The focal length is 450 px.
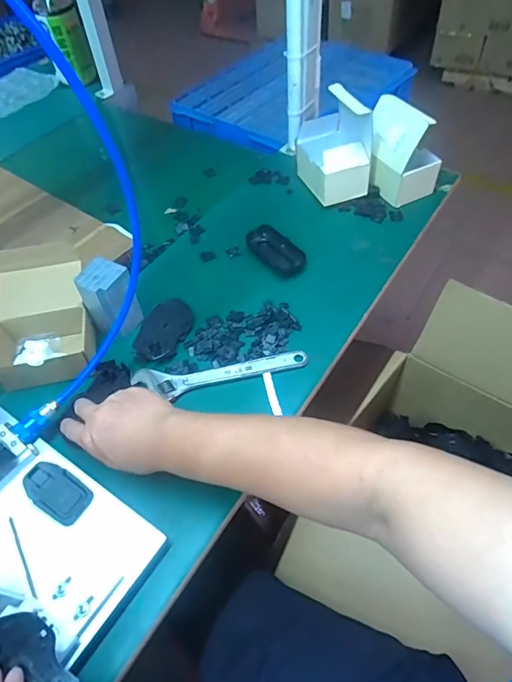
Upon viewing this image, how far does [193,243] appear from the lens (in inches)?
30.43

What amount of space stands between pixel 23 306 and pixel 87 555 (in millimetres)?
351

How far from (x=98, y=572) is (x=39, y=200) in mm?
704

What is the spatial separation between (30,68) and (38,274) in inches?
38.38

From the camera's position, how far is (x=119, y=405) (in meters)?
0.481

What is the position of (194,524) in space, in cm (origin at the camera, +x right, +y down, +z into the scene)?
(-6.8, 20.4, 49.7)

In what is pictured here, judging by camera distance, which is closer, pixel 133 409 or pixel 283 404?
pixel 133 409

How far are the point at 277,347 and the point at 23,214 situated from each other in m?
0.571

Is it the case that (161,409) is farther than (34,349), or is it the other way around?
(34,349)

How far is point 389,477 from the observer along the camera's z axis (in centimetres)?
33.7

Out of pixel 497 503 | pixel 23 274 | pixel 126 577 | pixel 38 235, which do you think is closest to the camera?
pixel 497 503

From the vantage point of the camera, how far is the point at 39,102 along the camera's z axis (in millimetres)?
1163

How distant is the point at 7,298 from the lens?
24.49 inches

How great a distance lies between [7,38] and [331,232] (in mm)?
2052

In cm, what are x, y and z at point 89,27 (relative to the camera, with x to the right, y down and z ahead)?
(-38.7, -73.2, 104.3)

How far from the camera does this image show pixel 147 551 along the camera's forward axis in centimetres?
45.5

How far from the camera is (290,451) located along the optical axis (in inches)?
14.83

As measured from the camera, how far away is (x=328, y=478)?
36.2 centimetres

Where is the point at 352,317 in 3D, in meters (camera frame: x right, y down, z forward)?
(0.144, -0.035, 0.667)

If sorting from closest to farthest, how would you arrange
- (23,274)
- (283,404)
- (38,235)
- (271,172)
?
1. (283,404)
2. (23,274)
3. (38,235)
4. (271,172)

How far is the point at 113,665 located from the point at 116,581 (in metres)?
0.073

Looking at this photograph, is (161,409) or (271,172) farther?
(271,172)

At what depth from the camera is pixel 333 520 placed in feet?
1.238
